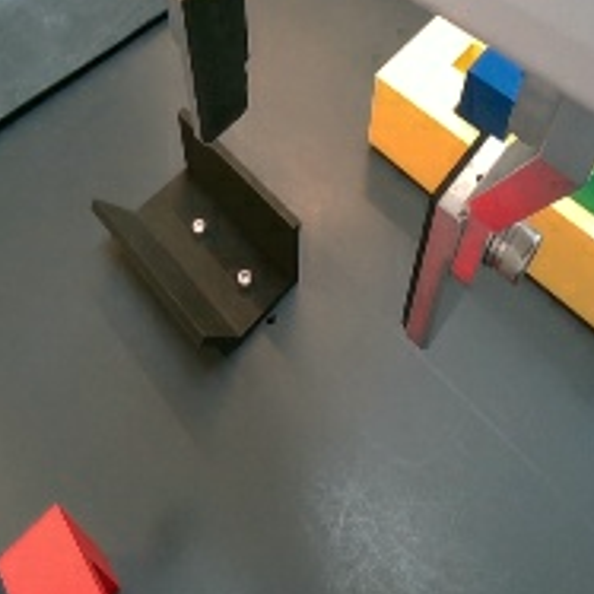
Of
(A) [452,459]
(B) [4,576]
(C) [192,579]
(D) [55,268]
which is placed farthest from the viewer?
(D) [55,268]

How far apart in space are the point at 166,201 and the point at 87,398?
128 millimetres

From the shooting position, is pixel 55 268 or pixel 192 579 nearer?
pixel 192 579

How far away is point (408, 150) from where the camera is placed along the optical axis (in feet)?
1.280

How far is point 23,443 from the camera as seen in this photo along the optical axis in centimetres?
30.5

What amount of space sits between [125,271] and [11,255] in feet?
0.295

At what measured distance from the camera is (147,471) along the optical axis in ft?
0.980

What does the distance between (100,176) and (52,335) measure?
0.114m

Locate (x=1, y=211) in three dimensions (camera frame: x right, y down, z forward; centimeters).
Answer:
(-23.4, -5.1, 38.6)

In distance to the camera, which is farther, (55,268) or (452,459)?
(55,268)

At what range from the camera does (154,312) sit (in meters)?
0.347

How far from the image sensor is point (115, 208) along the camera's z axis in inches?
14.09

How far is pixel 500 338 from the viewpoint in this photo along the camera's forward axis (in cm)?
34.1

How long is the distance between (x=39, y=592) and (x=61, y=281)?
0.637 ft

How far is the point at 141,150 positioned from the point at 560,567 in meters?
0.374

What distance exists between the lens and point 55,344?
33.5 cm

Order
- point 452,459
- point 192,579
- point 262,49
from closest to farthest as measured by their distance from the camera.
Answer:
point 192,579
point 452,459
point 262,49

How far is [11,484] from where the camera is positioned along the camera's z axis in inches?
11.55

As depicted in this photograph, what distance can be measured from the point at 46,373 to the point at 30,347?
2.1 cm

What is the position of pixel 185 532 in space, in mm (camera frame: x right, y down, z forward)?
(-64, 102, 283)

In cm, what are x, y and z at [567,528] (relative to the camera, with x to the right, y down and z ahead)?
(15.7, 10.1, 28.7)

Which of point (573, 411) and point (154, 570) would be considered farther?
point (573, 411)

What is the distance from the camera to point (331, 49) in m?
0.477
